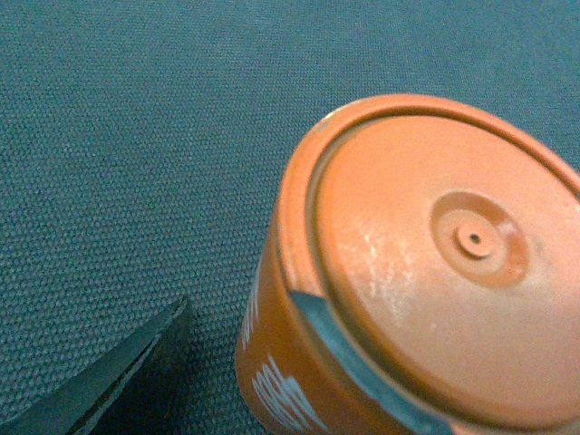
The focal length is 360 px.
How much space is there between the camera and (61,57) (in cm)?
15.7

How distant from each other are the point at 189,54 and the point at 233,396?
0.153 meters

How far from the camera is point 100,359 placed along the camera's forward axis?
0.237 ft

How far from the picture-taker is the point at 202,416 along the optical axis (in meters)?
0.097

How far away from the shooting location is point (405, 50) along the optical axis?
0.211m

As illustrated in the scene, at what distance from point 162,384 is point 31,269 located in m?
0.063

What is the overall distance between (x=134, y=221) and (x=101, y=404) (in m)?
0.075

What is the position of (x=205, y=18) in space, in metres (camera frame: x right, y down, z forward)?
(-0.048, -0.108, 0.189)

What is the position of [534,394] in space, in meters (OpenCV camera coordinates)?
(0.033, 0.024, 0.049)

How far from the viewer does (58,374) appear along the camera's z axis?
0.098m

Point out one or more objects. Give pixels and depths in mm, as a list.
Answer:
- orange cap (408,282): 53 mm

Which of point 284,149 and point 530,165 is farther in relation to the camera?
point 284,149

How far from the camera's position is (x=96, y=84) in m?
0.153

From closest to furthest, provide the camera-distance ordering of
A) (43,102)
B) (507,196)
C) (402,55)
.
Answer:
(507,196), (43,102), (402,55)

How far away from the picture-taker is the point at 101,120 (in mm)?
144

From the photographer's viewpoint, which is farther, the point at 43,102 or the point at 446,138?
the point at 43,102

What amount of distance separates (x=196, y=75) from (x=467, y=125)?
5.40 inches

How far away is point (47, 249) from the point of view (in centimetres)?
11.4
